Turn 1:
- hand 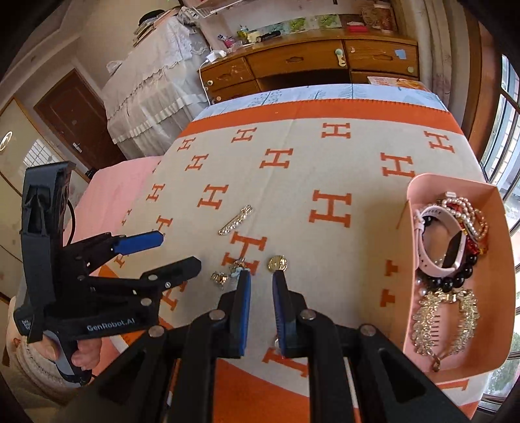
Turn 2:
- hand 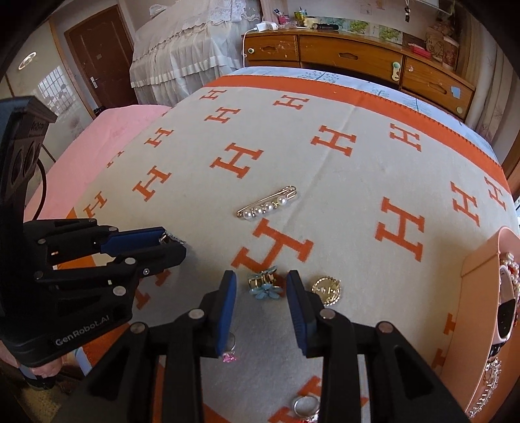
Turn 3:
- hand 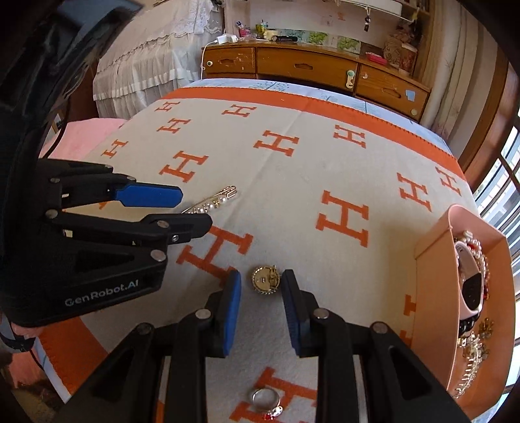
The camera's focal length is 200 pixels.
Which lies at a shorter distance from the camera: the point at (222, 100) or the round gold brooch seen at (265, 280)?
The round gold brooch seen at (265, 280) is nearer the lens.
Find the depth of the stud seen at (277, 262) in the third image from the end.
199 mm, roughly.
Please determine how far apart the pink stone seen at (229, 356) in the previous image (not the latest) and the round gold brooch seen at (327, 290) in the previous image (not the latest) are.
Approximately 77 mm.
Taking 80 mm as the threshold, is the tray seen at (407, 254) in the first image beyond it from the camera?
Yes
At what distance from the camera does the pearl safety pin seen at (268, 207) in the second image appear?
Roughly 159 mm from the viewpoint.
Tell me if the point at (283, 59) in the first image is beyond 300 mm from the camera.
Yes
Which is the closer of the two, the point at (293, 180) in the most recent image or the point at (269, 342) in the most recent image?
It looks like the point at (269, 342) in the most recent image is nearer.
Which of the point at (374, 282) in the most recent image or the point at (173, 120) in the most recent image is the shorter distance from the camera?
The point at (374, 282) in the most recent image, it seems.
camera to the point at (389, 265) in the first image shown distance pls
Its depth is about 157 mm.
